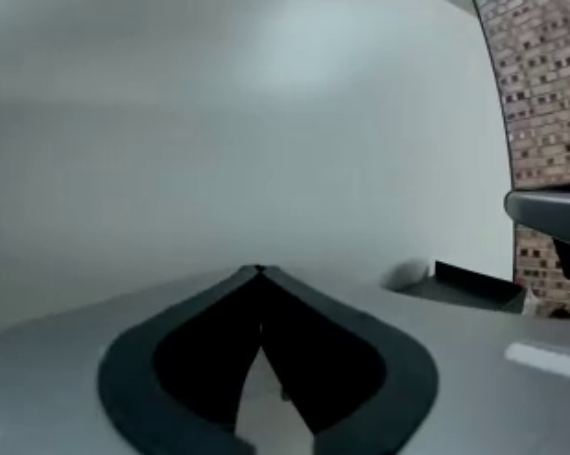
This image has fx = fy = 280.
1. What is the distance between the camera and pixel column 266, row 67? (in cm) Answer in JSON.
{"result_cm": 19.4}
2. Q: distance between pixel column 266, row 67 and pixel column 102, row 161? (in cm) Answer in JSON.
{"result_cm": 14.2}
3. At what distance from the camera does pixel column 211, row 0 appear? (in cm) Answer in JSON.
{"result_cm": 16.5}
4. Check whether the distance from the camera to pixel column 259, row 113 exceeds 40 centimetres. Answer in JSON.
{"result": false}
